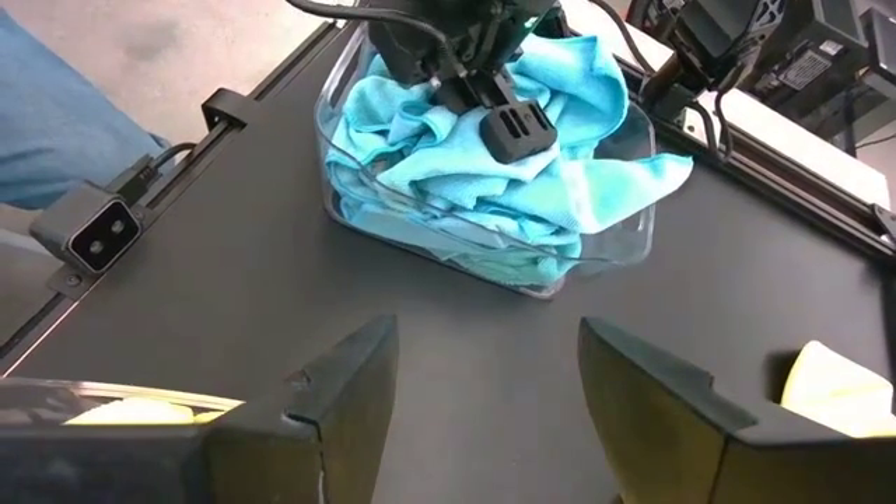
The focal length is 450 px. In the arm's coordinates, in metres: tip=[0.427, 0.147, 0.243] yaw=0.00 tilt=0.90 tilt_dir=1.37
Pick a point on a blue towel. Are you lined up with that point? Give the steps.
Blue towel: pixel (499, 217)
Going straight down, the gripper lands at: (377, 450)
Offset right in the image ≈ 0.060 m
Offset up in the image ≈ 0.140 m
Image right, in the arm's axes = (cos(yaw), sin(yaw)) = (cos(0.00), sin(0.00)) = (1.000, 0.000)
Image up, in the arm's axes = (-sin(yaw), cos(yaw)) = (0.000, 1.000)
Move = offset right × image right + offset up × image up = 0.060 × (1.000, 0.000) + 0.140 × (0.000, 1.000) = (0.060, 0.140) m
New position = tip + move = (0.427, 0.147) + (0.060, 0.140) = (0.487, 0.287) m
Length of the move = √(0.060² + 0.140²) = 0.152 m
Lined up (within 0.02 m)? 0.152 ≥ 0.02, so no
